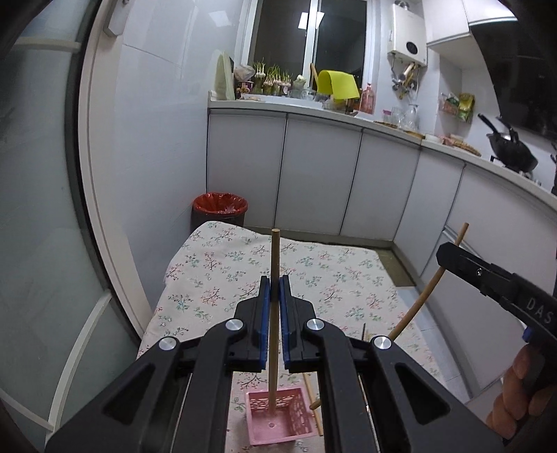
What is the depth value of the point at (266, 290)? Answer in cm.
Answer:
about 11 cm
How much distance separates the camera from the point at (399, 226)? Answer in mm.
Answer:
about 1225 mm
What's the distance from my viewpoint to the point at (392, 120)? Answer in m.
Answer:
about 1.25 m
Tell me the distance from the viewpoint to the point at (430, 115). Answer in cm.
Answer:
about 111 cm
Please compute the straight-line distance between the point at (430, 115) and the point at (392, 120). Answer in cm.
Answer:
about 33 cm
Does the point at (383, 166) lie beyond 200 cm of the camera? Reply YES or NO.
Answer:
NO
